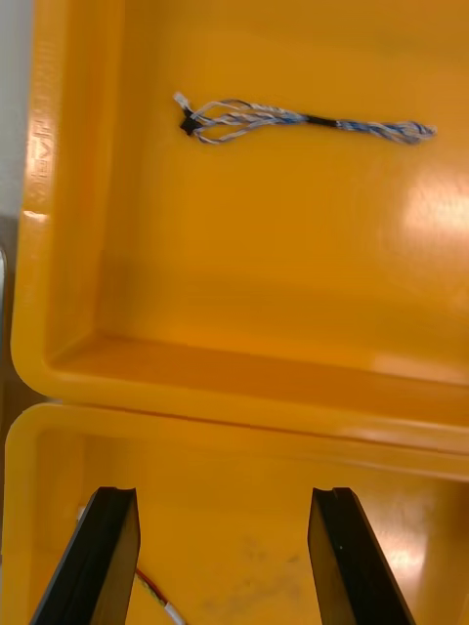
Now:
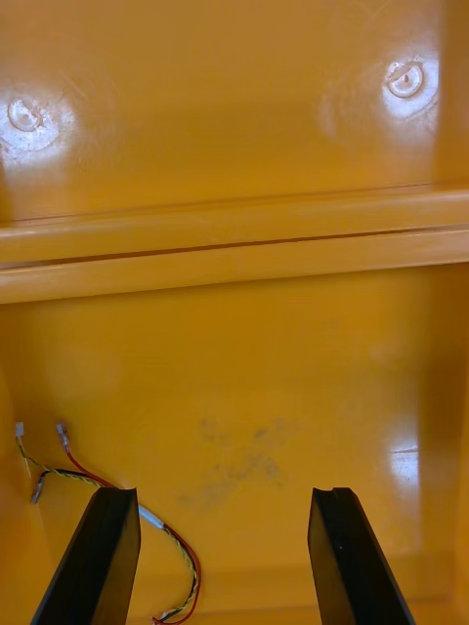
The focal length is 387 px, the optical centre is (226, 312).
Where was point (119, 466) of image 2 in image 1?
[160, 564]
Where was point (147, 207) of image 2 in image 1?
[250, 355]
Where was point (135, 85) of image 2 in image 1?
[269, 260]
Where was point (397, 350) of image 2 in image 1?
[427, 513]
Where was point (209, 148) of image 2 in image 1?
[315, 322]
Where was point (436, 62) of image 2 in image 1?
out of view
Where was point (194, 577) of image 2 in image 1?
out of view
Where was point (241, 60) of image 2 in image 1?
[359, 262]
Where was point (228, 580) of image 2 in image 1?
out of view
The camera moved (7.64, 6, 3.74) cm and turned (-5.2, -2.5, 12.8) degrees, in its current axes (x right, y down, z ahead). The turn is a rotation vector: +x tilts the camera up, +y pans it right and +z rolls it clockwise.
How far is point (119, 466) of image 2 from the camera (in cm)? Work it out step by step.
Match in image 1: (160, 564)
Lens distortion: small
Corrected for the turn = (160, 564) rotated by (5.2, 2.5, -12.8) degrees = (230, 522)
Shift in x = 230 - 119 = 111 px
Pixels from centre = 230 - 226 = 4 px
Depth = (focal length * move right - pixels from centre * move ahead) / shift = (387 * 7.64 - 4 * 3.74) / 111 = (2956.68 - 14.96) / 111 = 2941.72 / 111 = 26.5 cm
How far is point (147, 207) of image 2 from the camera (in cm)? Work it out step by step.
Match in image 1: (250, 355)
Lens distortion: small
Corrected for the turn = (250, 355) rotated by (5.2, 2.5, -12.8) degrees = (272, 312)
Shift in x = 272 - 147 = 125 px
Pixels from centre = 272 - 226 = 46 px
Depth = (focal length * move right - pixels from centre * move ahead) / shift = (387 * 7.64 - 46 * 3.74) / 125 = (2956.68 - 172.04) / 125 = 2784.64 / 125 = 22.3 cm
